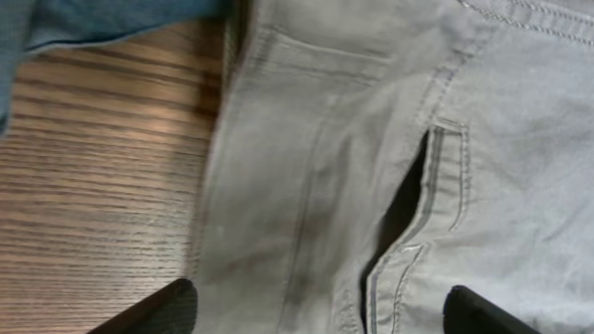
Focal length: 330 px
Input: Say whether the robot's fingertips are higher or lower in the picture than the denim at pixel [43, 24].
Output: lower
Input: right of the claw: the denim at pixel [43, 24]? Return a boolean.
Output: false
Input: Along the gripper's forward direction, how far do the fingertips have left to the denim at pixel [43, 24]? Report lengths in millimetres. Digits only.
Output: 32
